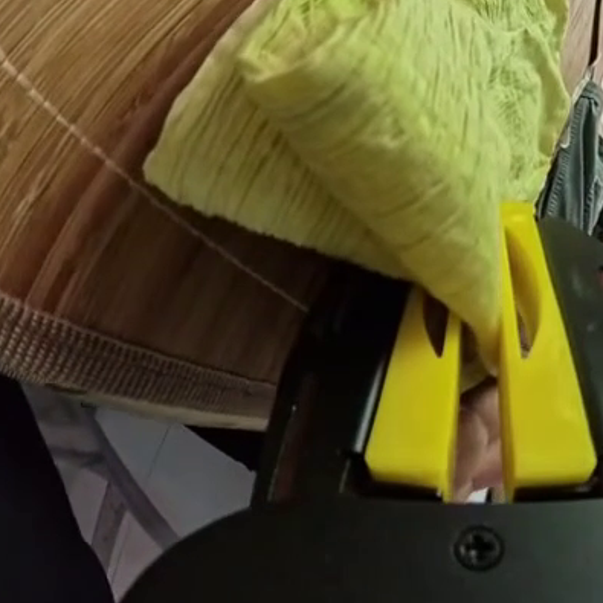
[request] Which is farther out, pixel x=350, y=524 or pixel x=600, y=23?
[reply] My answer is pixel x=600, y=23.
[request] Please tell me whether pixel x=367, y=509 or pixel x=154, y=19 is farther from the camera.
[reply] My answer is pixel x=154, y=19.
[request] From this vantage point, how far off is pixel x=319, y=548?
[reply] Looks like 5.7 cm.
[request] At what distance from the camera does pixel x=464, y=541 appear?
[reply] 5.1 cm or so.
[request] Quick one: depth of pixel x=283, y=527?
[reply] I'd estimate 6.1 cm.
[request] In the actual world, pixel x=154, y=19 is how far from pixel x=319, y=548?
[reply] About 11.6 cm apart.
